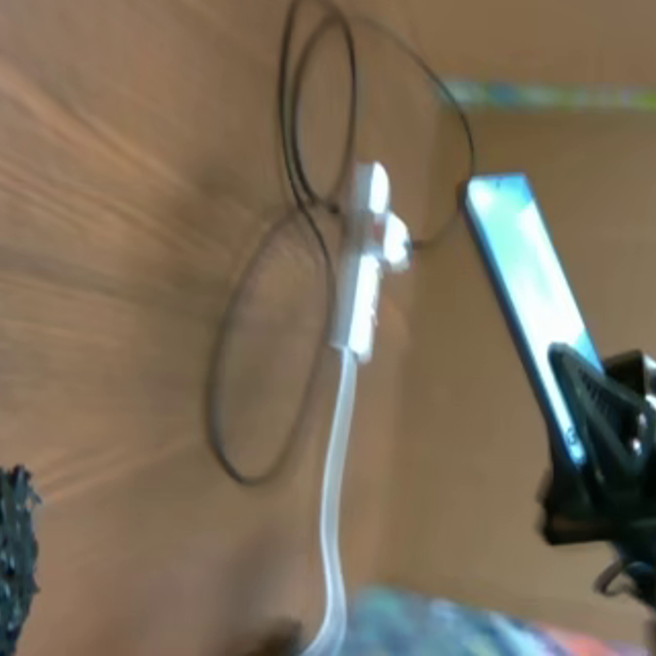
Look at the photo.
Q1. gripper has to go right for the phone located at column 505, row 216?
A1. yes

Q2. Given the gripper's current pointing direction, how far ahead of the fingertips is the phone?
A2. 27.0 centimetres

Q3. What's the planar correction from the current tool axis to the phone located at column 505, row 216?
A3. right 7.9 centimetres, down 5.2 centimetres

